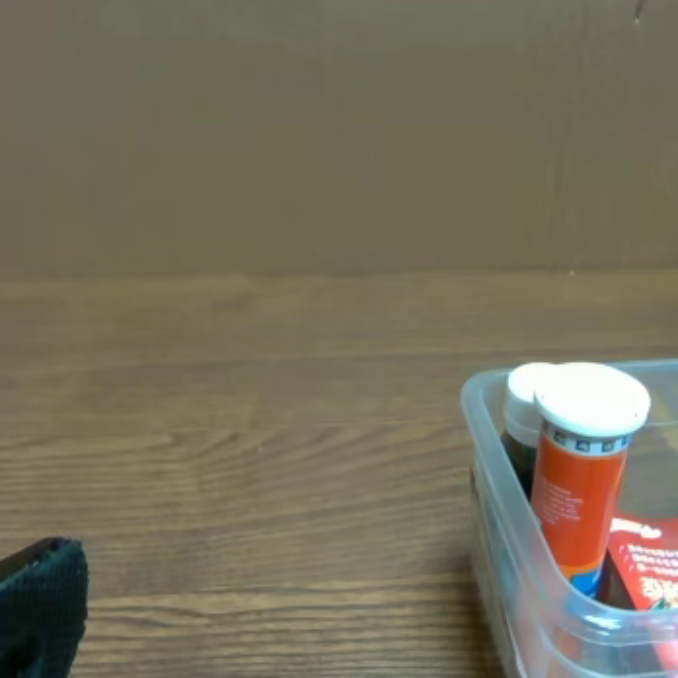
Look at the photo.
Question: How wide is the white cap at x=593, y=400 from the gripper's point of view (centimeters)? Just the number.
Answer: 3.2

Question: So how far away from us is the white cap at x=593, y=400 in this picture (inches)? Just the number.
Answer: 7.5

